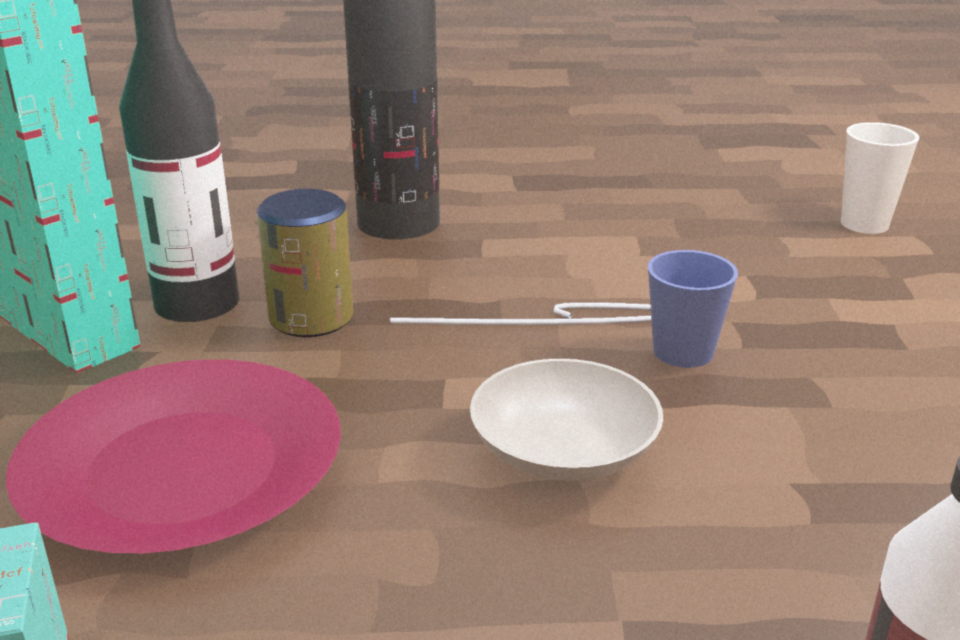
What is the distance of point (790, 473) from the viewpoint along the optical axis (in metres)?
0.723

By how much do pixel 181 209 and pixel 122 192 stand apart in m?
0.353

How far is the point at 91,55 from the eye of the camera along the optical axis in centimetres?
168.0

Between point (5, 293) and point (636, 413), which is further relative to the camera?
point (5, 293)

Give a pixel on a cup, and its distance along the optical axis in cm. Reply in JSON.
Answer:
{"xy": [686, 308], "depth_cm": 80.9}

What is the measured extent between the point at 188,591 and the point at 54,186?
33.1 cm

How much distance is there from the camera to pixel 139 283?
0.975 m

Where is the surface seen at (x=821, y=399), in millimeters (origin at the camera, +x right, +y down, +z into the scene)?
(265, 62, 804)

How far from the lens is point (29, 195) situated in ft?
2.525

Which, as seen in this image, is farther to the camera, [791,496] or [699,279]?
[699,279]

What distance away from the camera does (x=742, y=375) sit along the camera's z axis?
0.834 meters

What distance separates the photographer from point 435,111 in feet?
3.370

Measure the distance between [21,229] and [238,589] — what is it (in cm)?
36.3

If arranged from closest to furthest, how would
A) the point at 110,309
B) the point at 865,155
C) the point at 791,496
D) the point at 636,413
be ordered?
1. the point at 791,496
2. the point at 636,413
3. the point at 110,309
4. the point at 865,155

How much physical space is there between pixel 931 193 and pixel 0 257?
0.964 m

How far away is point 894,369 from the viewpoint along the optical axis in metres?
0.842

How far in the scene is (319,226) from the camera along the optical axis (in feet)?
2.748

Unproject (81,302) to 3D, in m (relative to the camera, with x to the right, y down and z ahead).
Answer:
(-0.314, -0.014, 0.817)
